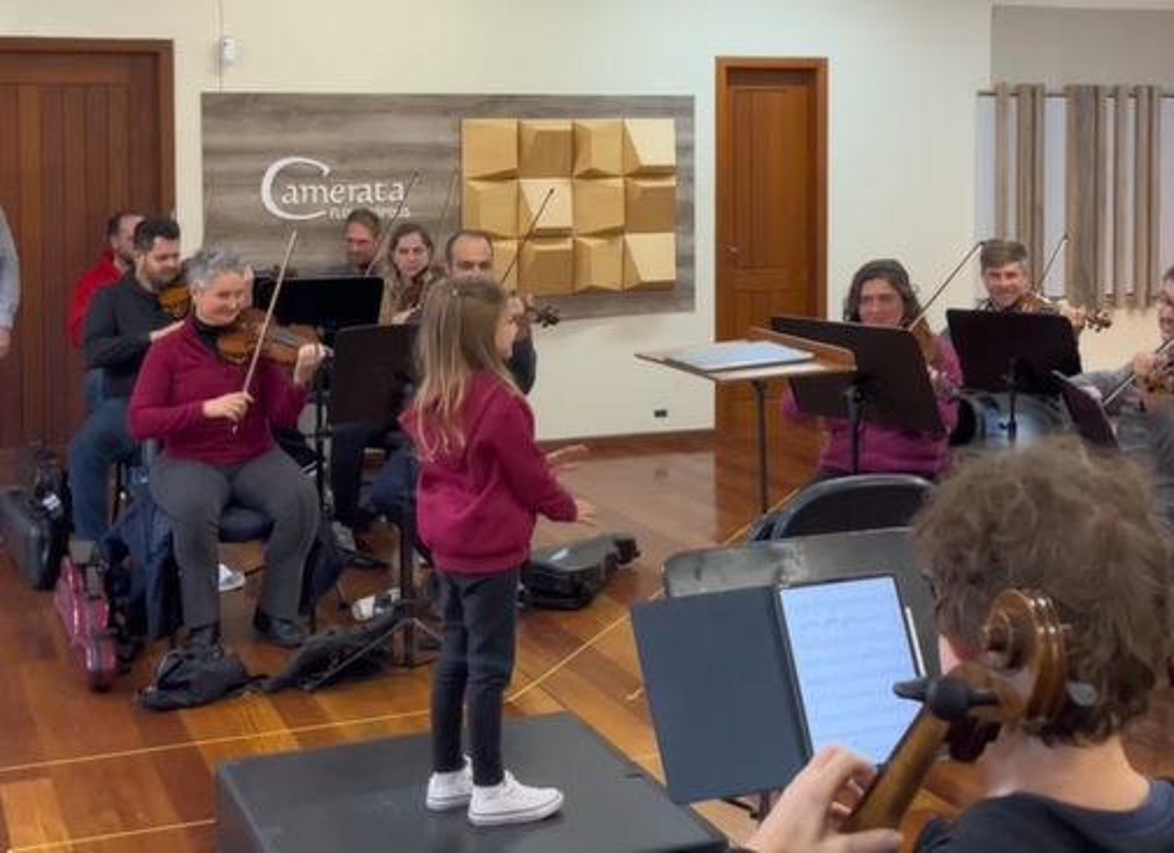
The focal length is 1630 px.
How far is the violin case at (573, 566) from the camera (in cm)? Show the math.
Opposite edges: (521, 579), (639, 554)
Actual size ≈ 38.6 cm
Size in pixels = √((639 - 521)² + (579 - 554)²) = 121 px
Depth = focal length × actual size / size in pixels = 1630 × 38.6 / 121 = 520.0 cm
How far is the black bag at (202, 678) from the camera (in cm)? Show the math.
Opposite edges: (137, 692), (255, 678)
Actual size ≈ 31.4 cm
Size in pixels = √((255 - 137)² + (692 - 678)²) = 119 px
Depth = focal length × actual size / size in pixels = 1630 × 31.4 / 119 = 430.1 cm
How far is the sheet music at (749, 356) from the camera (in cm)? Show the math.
Opposite edges: (672, 362), (799, 349)
Actual size ≈ 32.9 cm
Size in pixels = √((799 - 672)² + (362 - 349)²) = 128 px
Depth = focal length × actual size / size in pixels = 1630 × 32.9 / 128 = 419.0 cm
